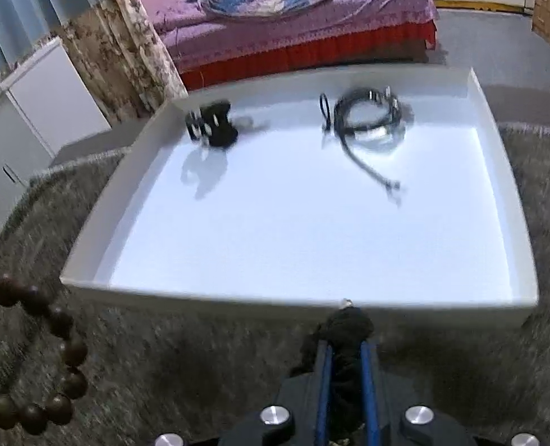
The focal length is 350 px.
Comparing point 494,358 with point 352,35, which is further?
point 352,35

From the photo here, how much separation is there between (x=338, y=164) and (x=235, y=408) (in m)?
0.195

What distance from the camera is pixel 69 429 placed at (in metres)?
0.197

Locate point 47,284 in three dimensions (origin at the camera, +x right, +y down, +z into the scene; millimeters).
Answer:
(-237, 53, 294)

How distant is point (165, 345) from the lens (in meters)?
0.218

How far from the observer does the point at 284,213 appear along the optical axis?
0.257 metres

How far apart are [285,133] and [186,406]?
24.6 centimetres

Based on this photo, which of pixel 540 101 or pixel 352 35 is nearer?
pixel 540 101

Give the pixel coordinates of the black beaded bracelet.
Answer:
[340, 356]

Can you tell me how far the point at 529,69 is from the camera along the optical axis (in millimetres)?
1595

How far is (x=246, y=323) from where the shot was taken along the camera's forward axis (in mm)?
210

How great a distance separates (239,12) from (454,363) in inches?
86.20

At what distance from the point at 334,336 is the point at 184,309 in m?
0.132

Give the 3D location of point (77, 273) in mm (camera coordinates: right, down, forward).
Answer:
(-173, 37, 262)

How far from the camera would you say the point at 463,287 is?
178 millimetres

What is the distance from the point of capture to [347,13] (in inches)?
66.01

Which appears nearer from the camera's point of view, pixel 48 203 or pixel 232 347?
pixel 232 347

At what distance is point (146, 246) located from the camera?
283 millimetres
